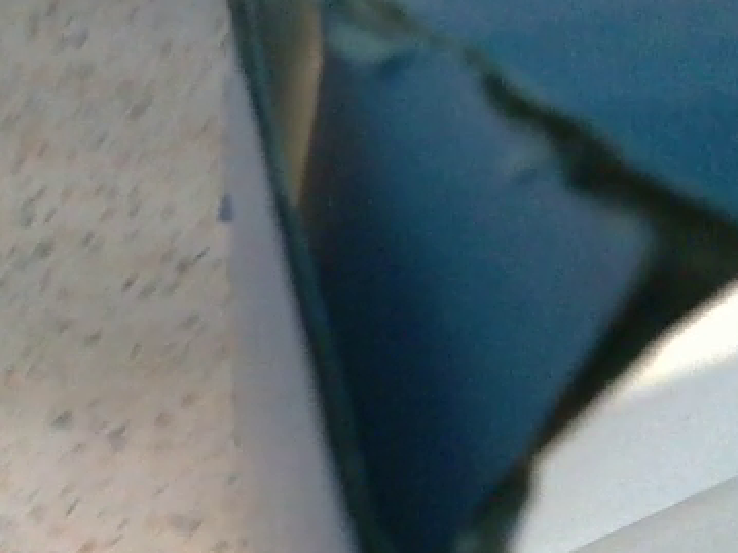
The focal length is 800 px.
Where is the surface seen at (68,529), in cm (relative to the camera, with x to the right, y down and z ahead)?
(-6.2, 5.2, 15.6)

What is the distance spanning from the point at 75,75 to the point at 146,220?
0.03 m

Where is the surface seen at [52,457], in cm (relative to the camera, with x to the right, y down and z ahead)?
(-6.5, 3.7, 15.6)

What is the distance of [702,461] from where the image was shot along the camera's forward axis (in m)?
0.13

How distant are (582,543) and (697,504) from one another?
22mm

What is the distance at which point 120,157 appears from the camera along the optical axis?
6.60 inches

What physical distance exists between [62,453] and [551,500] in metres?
0.10

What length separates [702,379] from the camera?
12.7 centimetres

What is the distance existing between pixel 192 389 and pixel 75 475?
1.19 inches

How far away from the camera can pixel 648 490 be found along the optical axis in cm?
12.6

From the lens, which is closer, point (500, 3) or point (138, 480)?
point (500, 3)

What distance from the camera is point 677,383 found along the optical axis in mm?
124

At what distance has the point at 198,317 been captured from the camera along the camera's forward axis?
0.553ft

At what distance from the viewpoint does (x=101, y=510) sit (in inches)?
6.23

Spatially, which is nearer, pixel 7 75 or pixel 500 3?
pixel 500 3

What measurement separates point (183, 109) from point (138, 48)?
0.02 m

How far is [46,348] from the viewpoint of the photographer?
159 millimetres

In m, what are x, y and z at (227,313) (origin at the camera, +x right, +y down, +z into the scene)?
(-0.031, 0.008, 0.170)

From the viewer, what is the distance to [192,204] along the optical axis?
0.561 feet

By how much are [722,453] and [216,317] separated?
0.323 ft
